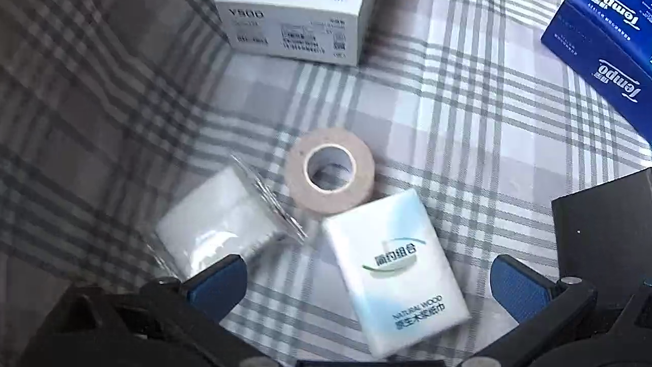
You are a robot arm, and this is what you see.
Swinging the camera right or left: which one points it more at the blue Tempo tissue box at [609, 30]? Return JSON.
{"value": "right"}
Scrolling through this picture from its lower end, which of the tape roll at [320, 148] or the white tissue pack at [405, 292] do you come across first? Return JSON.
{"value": "the white tissue pack"}
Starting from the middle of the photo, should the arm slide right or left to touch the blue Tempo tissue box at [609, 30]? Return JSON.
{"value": "right"}
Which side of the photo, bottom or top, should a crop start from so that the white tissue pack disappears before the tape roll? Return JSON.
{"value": "bottom"}
